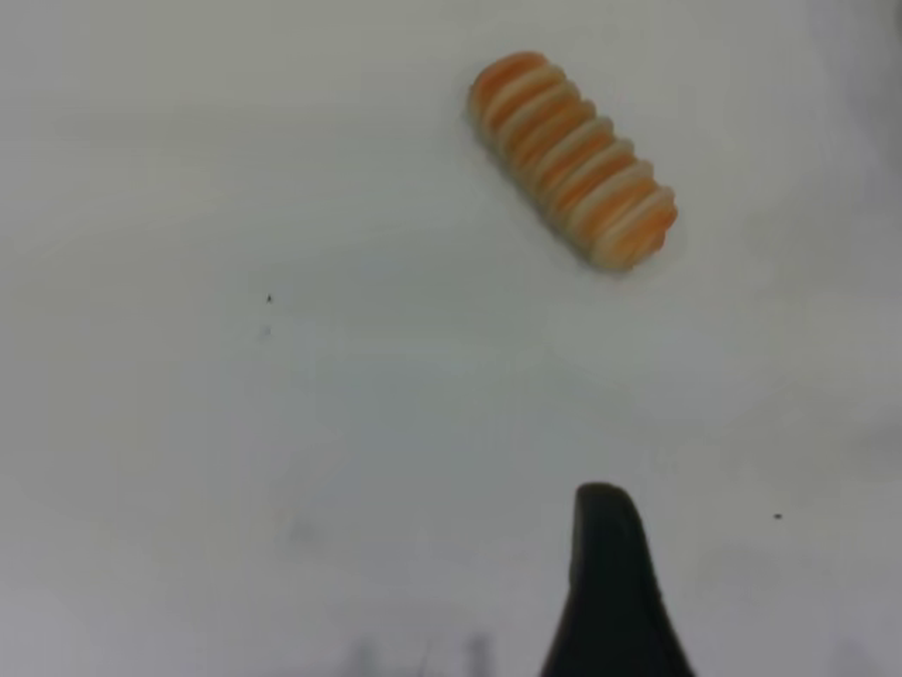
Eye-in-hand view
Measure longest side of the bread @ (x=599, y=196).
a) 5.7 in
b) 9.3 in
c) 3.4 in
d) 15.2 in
a)
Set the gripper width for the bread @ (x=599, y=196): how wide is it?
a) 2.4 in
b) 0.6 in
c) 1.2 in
a)
